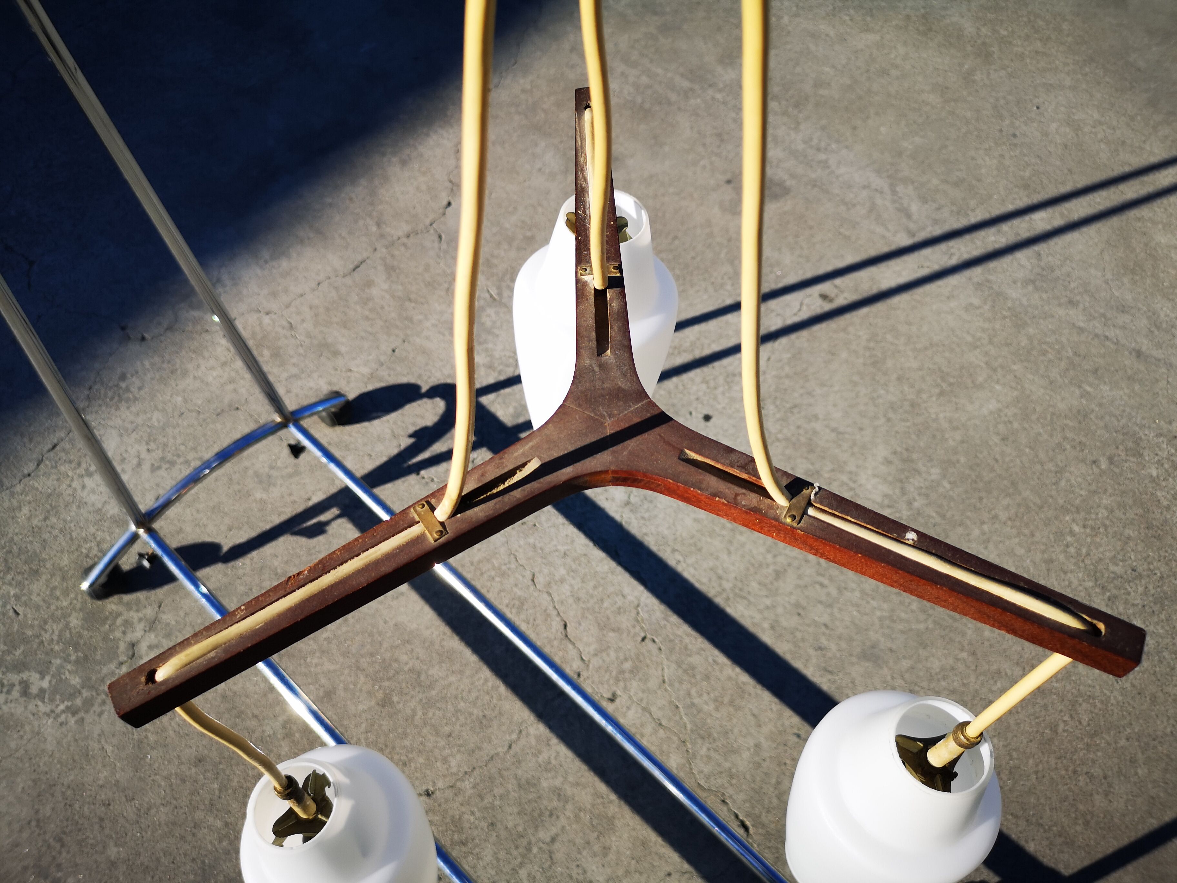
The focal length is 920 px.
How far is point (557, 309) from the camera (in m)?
0.699
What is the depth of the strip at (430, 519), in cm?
42.9
